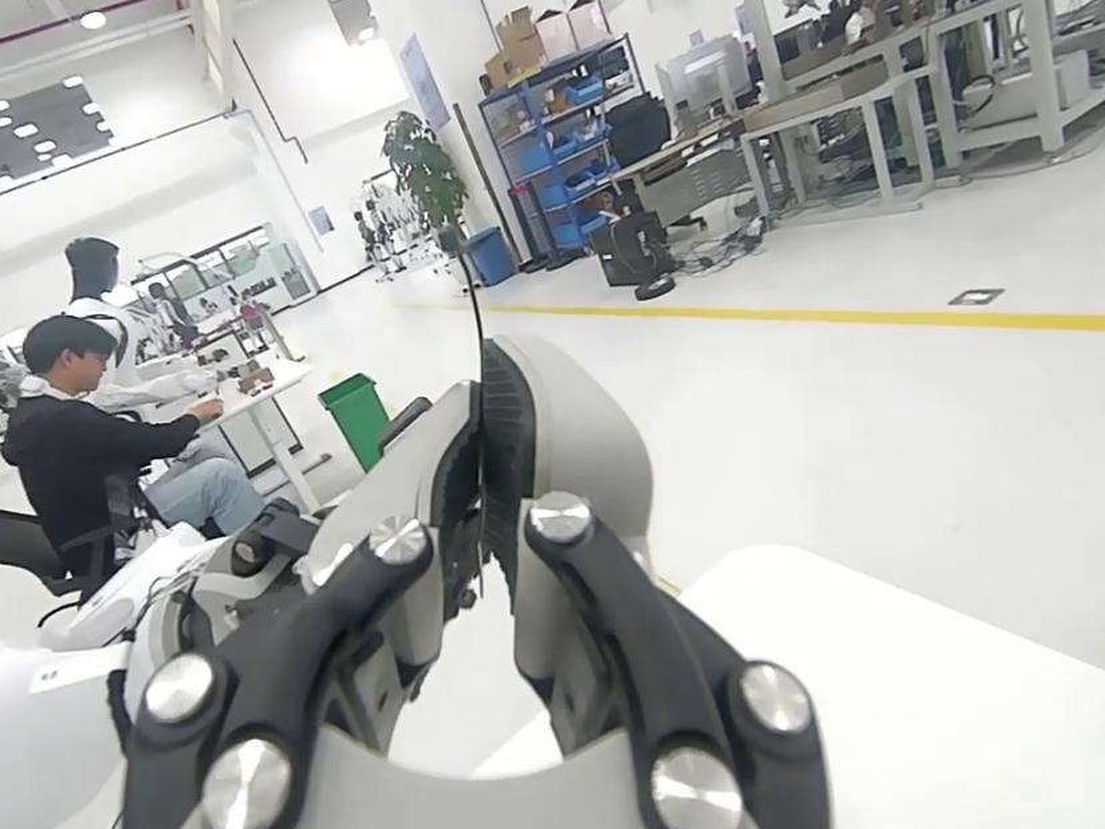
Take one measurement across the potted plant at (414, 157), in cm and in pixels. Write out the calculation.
True size: about 118.8 cm
Edges: (390, 120), (461, 226)
Size in the image = sqrt((461 - 390)^2 + (226 - 120)^2) = 128 px
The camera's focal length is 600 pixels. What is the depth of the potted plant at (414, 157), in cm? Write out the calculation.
Distance from the camera = focal length * true size / size in the image = 600 * 118.8 / 128 = 556.9 cm
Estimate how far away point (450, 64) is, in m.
4.886
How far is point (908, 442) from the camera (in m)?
1.576
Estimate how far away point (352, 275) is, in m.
6.991
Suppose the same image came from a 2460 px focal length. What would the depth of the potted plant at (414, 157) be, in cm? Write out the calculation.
Distance from the camera = focal length * true size / size in the image = 2460 * 118.8 / 128 = 2283.2 cm
